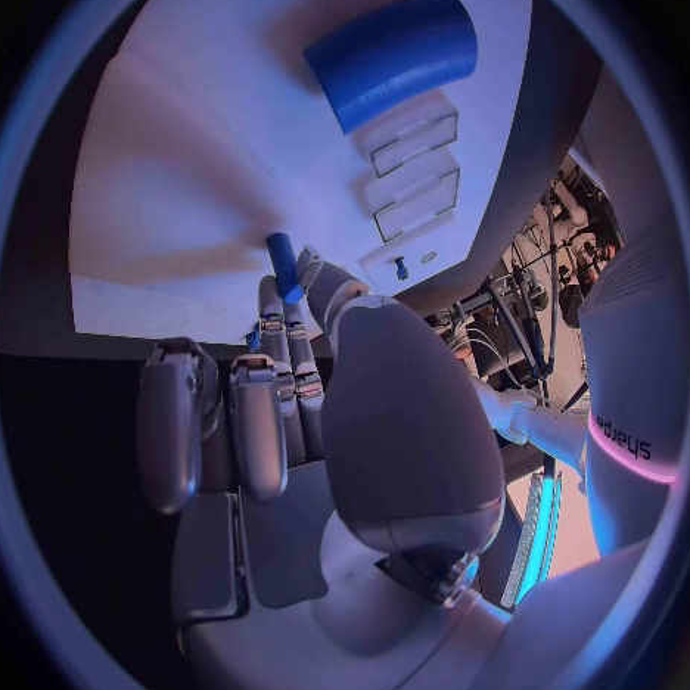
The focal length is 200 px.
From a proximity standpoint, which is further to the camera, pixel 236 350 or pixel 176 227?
pixel 236 350

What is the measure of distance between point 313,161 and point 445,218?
0.491 ft

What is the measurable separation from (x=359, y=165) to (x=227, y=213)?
87 mm

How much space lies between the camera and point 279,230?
0.439 ft

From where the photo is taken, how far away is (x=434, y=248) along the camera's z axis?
227 mm

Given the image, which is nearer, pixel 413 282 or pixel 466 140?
pixel 466 140

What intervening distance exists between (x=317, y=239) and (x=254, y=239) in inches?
2.08

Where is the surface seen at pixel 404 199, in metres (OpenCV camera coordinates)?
(0.042, -0.082, 0.123)

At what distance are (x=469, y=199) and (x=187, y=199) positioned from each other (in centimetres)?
24.1

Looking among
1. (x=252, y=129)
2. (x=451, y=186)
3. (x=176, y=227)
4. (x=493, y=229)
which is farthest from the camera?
(x=493, y=229)

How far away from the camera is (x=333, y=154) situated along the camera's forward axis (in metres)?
0.10

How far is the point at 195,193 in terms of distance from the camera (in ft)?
0.26

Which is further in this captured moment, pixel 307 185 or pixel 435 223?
pixel 435 223

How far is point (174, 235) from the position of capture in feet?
0.30

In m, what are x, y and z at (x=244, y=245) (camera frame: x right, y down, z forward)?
(-0.076, -0.060, 0.131)

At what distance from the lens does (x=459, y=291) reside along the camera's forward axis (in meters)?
0.52

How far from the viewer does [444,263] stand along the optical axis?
291mm

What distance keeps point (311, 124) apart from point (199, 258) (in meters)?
0.11

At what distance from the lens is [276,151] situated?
0.08 metres

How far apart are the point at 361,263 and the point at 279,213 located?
4.49 inches

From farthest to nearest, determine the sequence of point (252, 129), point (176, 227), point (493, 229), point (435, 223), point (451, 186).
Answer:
point (493, 229) > point (435, 223) > point (451, 186) > point (176, 227) > point (252, 129)

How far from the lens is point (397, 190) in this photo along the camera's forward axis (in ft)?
0.38

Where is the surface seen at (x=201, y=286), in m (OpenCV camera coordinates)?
(-0.128, -0.041, 0.147)
